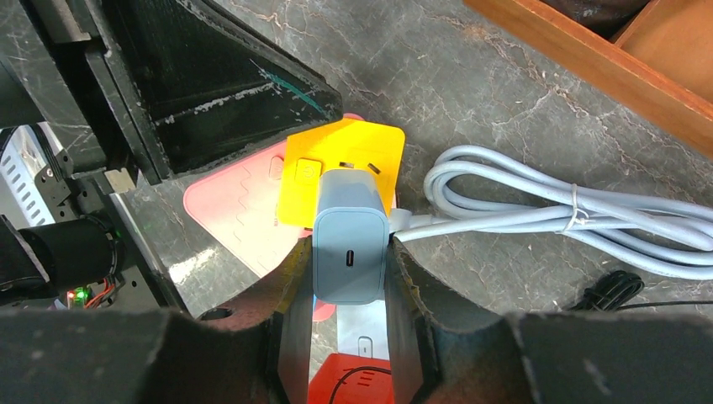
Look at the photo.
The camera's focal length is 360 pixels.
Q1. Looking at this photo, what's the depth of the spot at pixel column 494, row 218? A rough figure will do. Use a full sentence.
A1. The scene depth at the spot at pixel column 494, row 218 is 21 cm.

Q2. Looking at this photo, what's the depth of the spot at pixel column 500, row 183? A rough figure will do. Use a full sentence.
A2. The scene depth at the spot at pixel column 500, row 183 is 25 cm.

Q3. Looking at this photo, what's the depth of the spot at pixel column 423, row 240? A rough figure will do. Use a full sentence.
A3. The scene depth at the spot at pixel column 423, row 240 is 27 cm.

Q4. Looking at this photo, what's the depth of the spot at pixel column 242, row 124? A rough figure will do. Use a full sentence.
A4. The scene depth at the spot at pixel column 242, row 124 is 15 cm.

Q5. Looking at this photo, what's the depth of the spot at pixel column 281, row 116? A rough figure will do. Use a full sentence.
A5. The scene depth at the spot at pixel column 281, row 116 is 15 cm.

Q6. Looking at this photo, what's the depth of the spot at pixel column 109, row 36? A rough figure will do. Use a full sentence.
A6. The scene depth at the spot at pixel column 109, row 36 is 11 cm.

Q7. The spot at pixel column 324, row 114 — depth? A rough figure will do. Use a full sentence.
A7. From the viewpoint of this photo, the spot at pixel column 324, row 114 is 16 cm away.

